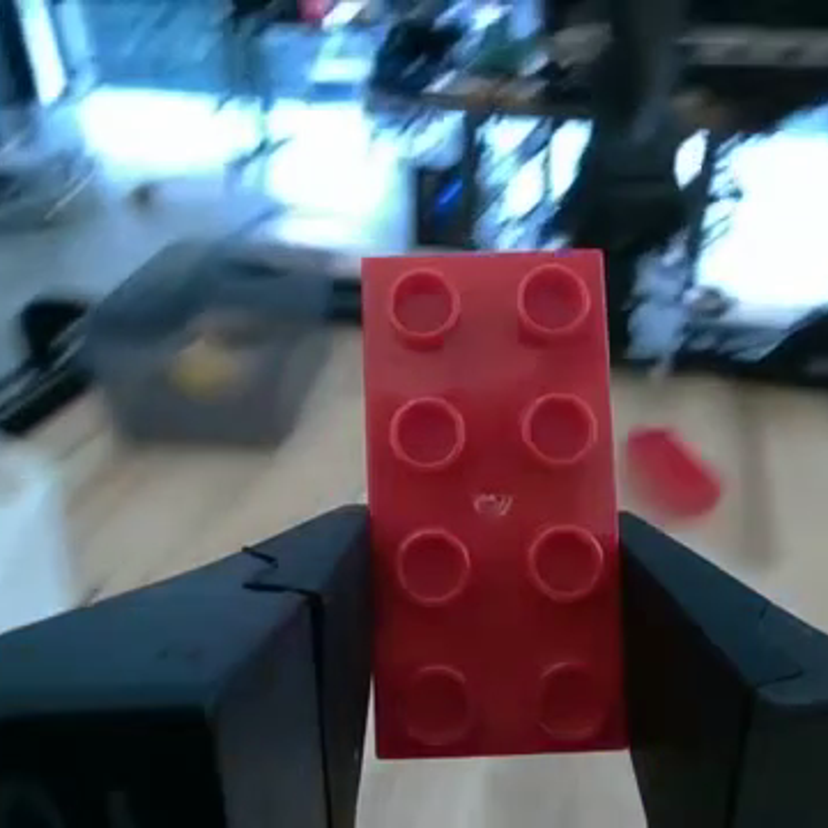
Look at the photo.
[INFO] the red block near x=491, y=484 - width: 3 centimeters.
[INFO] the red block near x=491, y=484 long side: 6 centimeters.
